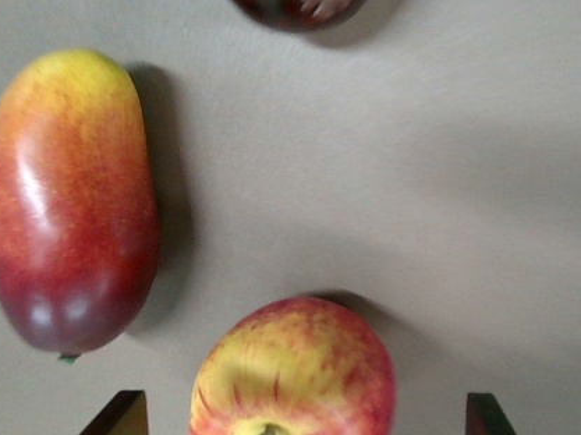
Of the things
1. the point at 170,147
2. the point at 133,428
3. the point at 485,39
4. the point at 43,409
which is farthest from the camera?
the point at 43,409

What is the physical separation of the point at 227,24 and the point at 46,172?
3.48 inches

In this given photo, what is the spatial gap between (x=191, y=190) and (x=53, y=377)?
132 millimetres

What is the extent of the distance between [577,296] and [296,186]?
0.115 meters

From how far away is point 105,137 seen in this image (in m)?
0.201

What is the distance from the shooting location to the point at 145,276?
218 mm

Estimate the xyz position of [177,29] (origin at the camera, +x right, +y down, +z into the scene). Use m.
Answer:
(-0.046, -0.077, 0.226)

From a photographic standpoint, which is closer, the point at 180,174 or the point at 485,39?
the point at 485,39

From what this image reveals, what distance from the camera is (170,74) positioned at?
231 mm

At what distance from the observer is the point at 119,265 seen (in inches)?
8.12

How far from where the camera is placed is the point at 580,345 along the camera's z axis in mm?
192

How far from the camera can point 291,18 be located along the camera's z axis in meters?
0.168

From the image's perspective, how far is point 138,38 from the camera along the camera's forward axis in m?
0.233

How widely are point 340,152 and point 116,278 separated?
0.319ft

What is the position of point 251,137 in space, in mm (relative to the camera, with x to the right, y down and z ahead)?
(-16, -33, 224)

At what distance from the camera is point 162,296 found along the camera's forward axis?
254 millimetres

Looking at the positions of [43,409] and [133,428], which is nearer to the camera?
[133,428]

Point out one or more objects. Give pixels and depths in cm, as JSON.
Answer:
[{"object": "apple", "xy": [290, 410], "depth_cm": 16.8}, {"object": "mango", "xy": [70, 200], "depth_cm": 19.7}]
